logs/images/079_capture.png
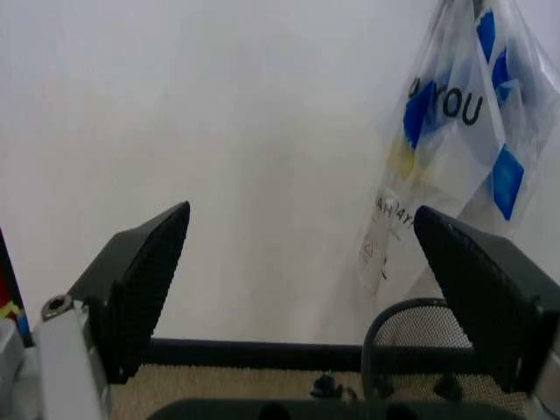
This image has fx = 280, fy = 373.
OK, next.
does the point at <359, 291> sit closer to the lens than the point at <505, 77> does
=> no
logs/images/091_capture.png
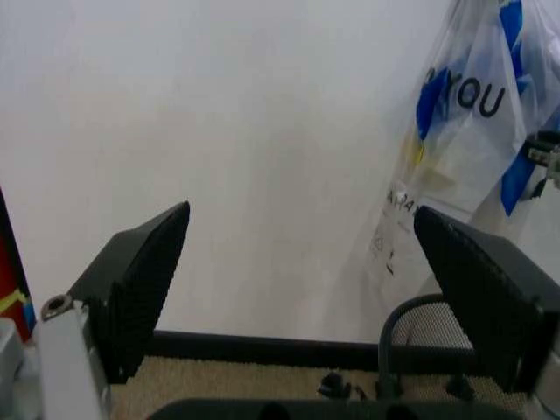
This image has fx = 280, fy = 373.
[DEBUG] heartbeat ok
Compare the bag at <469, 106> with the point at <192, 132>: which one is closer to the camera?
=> bag at <469, 106>
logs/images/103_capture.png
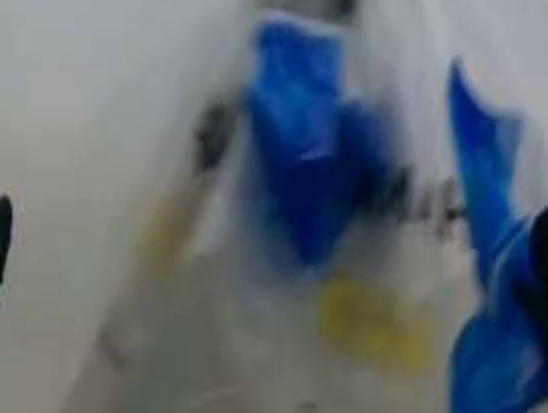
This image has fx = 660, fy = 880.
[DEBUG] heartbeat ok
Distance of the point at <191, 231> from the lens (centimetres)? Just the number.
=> 46.7
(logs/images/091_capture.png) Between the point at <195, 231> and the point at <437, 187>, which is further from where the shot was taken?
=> point at <195, 231>
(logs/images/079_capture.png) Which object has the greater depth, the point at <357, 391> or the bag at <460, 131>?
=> point at <357, 391>
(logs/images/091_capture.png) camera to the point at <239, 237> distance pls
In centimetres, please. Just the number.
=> 53.0
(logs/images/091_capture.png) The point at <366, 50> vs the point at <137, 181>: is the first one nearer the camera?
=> yes
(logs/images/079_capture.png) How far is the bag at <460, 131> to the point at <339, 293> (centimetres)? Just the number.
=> 29.9
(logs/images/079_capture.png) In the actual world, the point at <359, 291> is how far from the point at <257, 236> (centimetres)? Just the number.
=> 22.0
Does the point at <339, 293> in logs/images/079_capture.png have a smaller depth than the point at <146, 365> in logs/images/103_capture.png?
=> no
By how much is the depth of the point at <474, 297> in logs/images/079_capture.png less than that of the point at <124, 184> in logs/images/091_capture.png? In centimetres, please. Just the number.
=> 41.2
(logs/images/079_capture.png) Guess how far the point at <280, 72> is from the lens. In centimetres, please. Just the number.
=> 44.9
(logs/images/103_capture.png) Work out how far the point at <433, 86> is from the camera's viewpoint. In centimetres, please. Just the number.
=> 54.8
